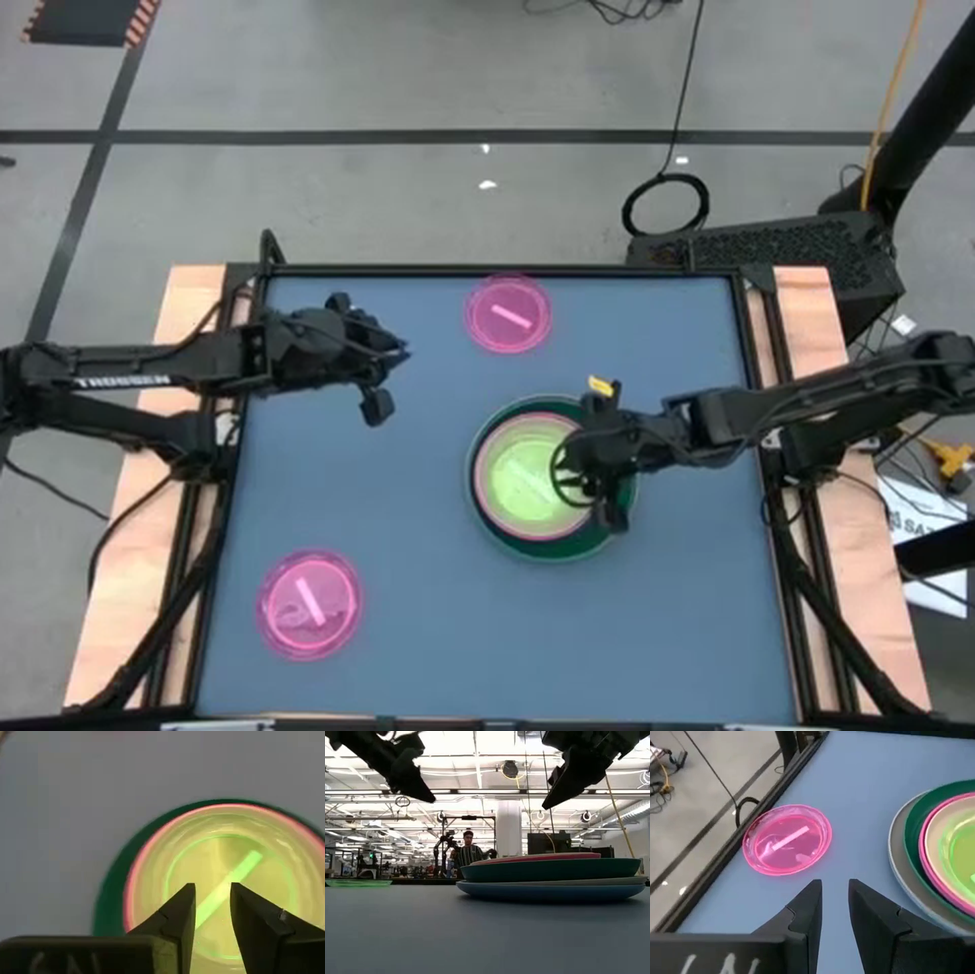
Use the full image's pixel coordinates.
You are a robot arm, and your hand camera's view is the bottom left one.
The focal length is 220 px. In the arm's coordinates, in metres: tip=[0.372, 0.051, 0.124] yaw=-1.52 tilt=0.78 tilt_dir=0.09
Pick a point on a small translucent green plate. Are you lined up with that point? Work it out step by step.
Small translucent green plate: pixel (244, 876)
Where the gripper would land if lowered vertically: (206, 917)
Offset right in the picture ≈ 0.039 m
Offset up in the picture ≈ 0.039 m
Picture right, in the arm's axes = (cos(yaw), sin(yaw)) = (cos(-1.52), sin(-1.52)) = (0.051, -0.999)
Picture up, in the arm's axes = (-sin(yaw), cos(yaw)) = (0.999, 0.051)
Move = offset right · picture right + offset up · picture up = 0.039 · (0.051, -0.999) + 0.039 · (0.999, 0.051) = (0.041, -0.037) m
New position = tip + move = (0.372, 0.051) + (0.041, -0.037) = (0.413, 0.014) m
Length of the move = √(0.041² + (-0.037)²) = 0.055 m
Lined up (within 0.02 m)? 0.055 ≥ 0.02, so no
